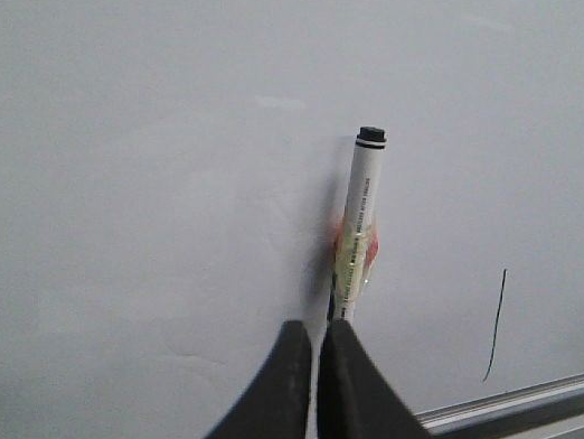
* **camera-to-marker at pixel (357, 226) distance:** 11.2 inches
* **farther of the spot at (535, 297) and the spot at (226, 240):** the spot at (535, 297)
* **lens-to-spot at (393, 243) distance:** 12.3 inches
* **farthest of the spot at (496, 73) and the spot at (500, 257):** the spot at (500, 257)
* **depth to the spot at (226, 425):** 3.0 inches
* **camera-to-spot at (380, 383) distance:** 3.4 inches
